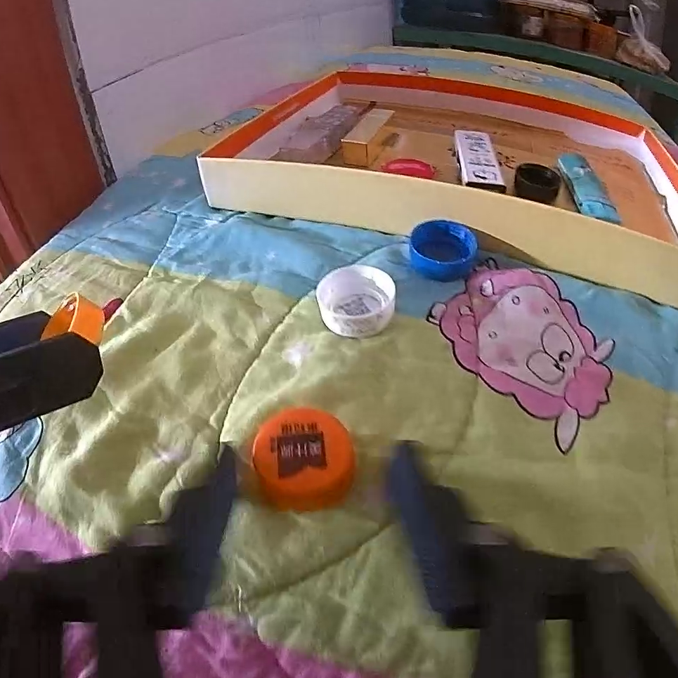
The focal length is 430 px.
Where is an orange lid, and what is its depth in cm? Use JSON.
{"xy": [301, 450], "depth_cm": 12.0}
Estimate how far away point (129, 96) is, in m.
0.28
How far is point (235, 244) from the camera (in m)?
0.21
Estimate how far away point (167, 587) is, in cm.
6.6
